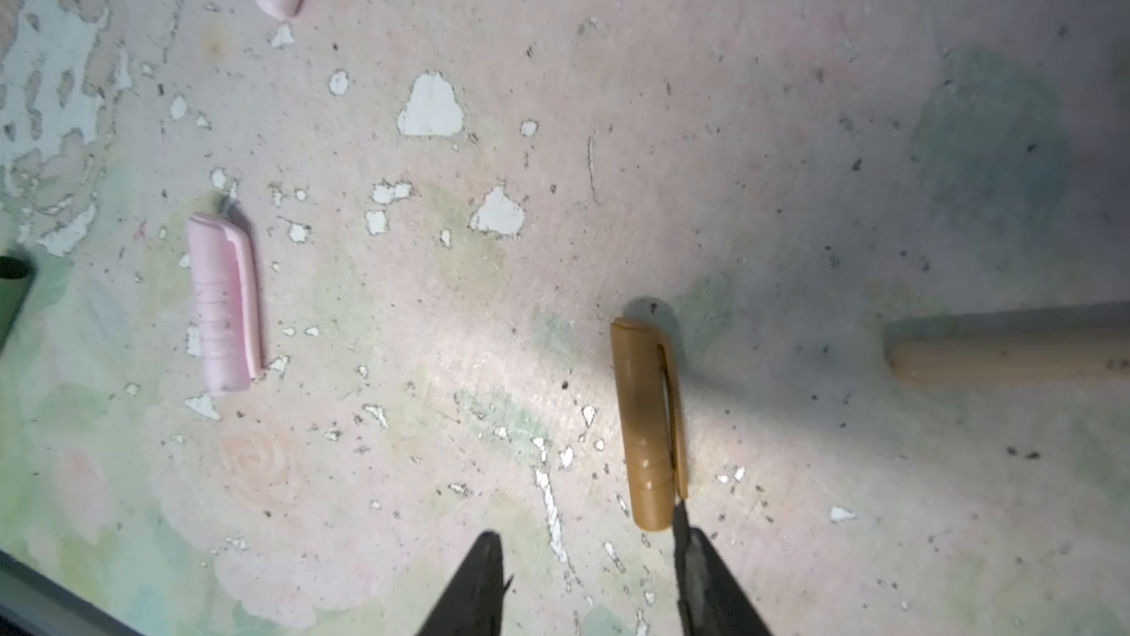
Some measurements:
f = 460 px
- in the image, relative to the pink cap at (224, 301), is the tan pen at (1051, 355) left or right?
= right
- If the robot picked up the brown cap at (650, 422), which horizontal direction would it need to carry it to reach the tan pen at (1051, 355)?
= right
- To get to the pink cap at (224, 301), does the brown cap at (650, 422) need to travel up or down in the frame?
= up
